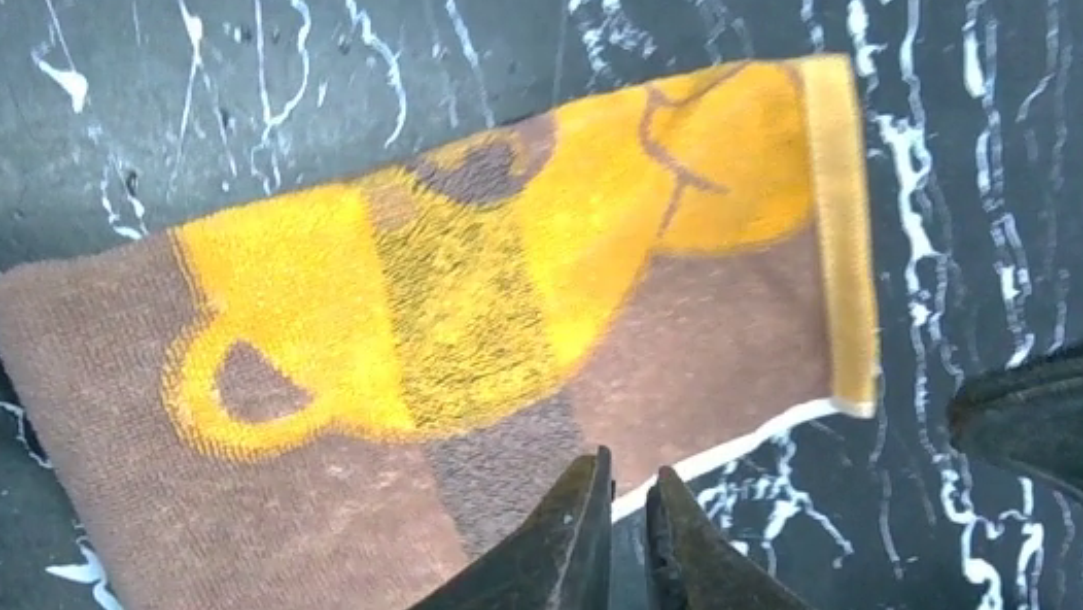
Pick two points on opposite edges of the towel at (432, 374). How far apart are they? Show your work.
Real span: about 25.0 cm
Edge pixels: (64, 485), (867, 245)
Apparent span = sqrt((867 - 64)^2 + (485 - 245)^2) = 838 px
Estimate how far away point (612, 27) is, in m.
0.282
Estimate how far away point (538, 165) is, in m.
0.246
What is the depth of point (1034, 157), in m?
0.420
